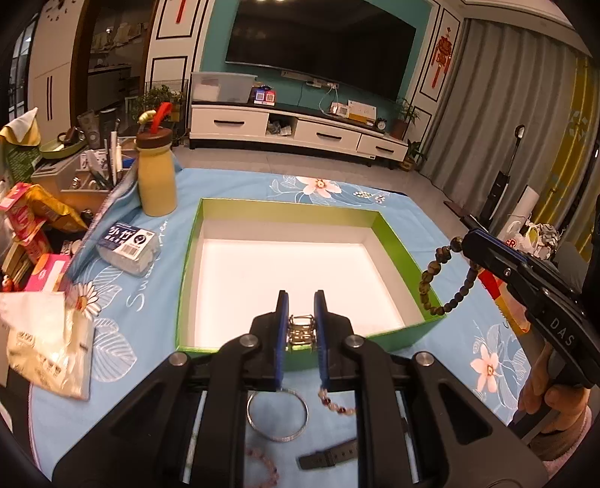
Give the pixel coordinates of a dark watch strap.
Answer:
[327, 454]

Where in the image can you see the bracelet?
[431, 277]

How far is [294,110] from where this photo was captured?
5.514 ft

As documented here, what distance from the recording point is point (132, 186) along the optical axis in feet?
0.973

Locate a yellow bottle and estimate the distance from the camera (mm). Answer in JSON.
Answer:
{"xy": [156, 173], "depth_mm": 300}

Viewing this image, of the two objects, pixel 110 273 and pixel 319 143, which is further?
pixel 319 143

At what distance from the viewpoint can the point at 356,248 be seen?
0.391 meters

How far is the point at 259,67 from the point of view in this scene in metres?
1.534

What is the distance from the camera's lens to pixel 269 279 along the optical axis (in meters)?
0.301

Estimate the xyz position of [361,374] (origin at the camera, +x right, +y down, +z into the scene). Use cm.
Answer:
(2.0, 4.4, 6.3)

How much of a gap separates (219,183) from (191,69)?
5.714ft

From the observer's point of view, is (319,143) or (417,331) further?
(319,143)

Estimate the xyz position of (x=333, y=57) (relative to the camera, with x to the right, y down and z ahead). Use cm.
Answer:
(29.2, -158.6, 155.8)

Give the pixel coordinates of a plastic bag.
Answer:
(45, 345)

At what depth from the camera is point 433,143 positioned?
2313mm

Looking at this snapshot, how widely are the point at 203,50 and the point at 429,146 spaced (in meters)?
2.676

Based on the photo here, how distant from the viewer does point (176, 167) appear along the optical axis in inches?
16.98

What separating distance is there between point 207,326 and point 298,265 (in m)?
0.156

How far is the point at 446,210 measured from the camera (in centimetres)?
188.6

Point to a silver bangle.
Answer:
(277,415)

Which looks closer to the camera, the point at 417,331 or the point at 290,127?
the point at 417,331

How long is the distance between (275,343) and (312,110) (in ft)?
6.956

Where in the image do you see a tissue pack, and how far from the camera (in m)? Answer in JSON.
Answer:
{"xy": [125, 245], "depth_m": 0.239}
